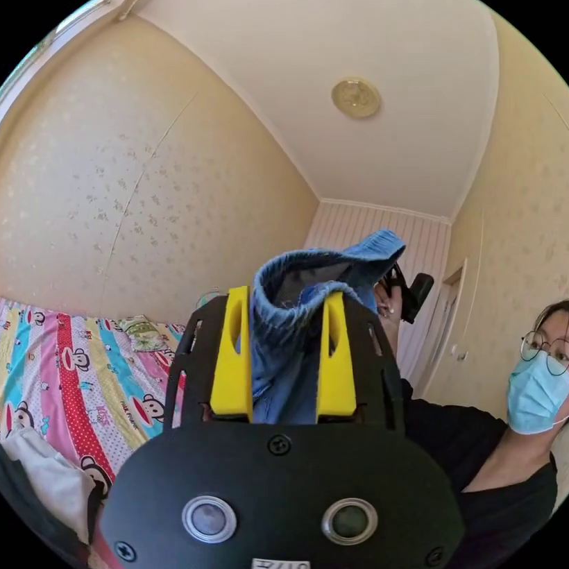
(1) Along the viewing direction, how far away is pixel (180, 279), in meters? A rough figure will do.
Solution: 1.59
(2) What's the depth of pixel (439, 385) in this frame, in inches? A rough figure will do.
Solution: 42
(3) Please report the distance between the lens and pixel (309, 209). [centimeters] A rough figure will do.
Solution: 287
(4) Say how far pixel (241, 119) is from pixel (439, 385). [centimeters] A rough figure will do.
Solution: 291
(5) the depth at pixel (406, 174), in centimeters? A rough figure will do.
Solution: 176
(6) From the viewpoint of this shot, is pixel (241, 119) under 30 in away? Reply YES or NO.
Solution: NO
